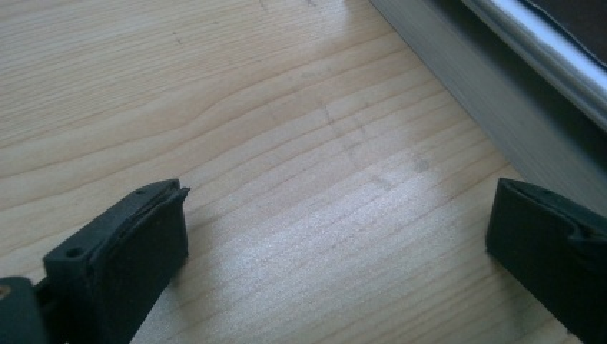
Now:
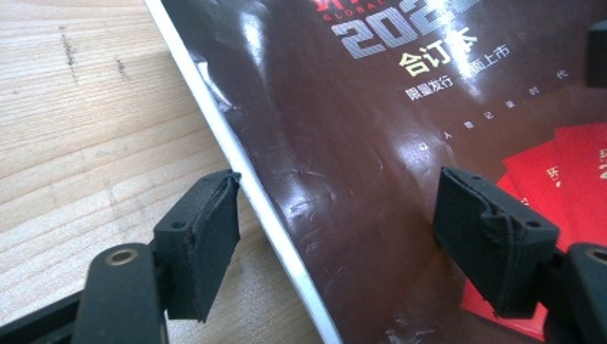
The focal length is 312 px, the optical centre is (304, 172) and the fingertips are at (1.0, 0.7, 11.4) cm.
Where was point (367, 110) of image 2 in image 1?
out of view
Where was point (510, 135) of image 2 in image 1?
out of view
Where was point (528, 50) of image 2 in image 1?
out of view
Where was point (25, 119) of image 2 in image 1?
[229, 45]
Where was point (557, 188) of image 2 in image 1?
out of view
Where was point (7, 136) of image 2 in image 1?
[219, 61]
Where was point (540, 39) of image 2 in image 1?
out of view
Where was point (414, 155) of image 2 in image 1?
out of view
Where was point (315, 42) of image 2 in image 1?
out of view
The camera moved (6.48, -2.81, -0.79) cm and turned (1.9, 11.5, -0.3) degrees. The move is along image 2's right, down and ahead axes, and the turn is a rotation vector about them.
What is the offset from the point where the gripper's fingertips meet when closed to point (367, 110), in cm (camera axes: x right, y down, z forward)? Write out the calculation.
Same point in image 1: out of view, so can't triangulate
Estimated depth ≈ 12.0 cm
Right of the camera = (x − centre x) × depth ÷ focal length = (367 − 304) × 12.0 ÷ 312 = 2.4 cm
Down from the camera = (y − centre y) × depth ÷ focal length = (110 − 172) × 12.0 ÷ 312 = -2.4 cm
Offset = (right, down, depth) − fingertips = (2.4, -2.4, 12.0) − (1.0, 0.7, 11.4) = (1.4, -3.1, 0.6) cm
Between the fingers? no
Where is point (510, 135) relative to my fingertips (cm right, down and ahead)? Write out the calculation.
Same point in image 1: out of view, so can't triangulate
Estimated depth ≈ 12.6 cm
Right of the camera = (x − centre x) × depth ÷ focal length = (510 − 304) × 12.6 ÷ 312 = 8.3 cm
Down from the camera = (y − centre y) × depth ÷ focal length = (135 − 172) × 12.6 ÷ 312 = -1.5 cm
Offset = (right, down, depth) − fingertips = (8.3, -1.5, 12.6) − (1.0, 0.7, 11.4) = (7.3, -2.2, 1.2) cm
Between the fingers? no
